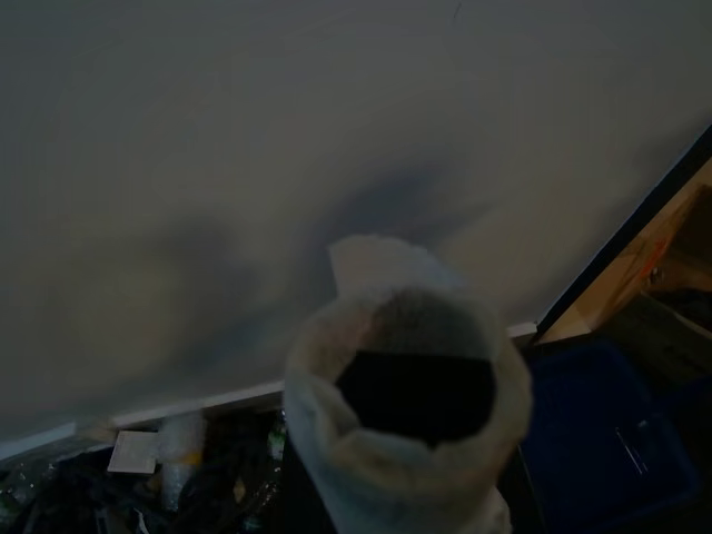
Input: Work out which of pixel (251, 71) and pixel (118, 423) is closer to the camera.
[A] pixel (118, 423)
[B] pixel (251, 71)
Output: [B]
Input: i need the depth for pixel (557, 63)
[A] 0.286 m
[B] 0.593 m
[C] 1.233 m
Output: [A]
Input: is the camera less than 0.48 m away from pixel (401, 19)
[A] Yes
[B] No
Output: [A]
Input: Distance of pixel (118, 423) relative to pixel (401, 19)?
[A] 1.152 m
[B] 4.392 m
[C] 2.250 m
[D] 0.590 m
Output: [D]
Input: Tell which is farther away: pixel (668, 145) or pixel (340, 130).
[A] pixel (668, 145)
[B] pixel (340, 130)
Output: [A]
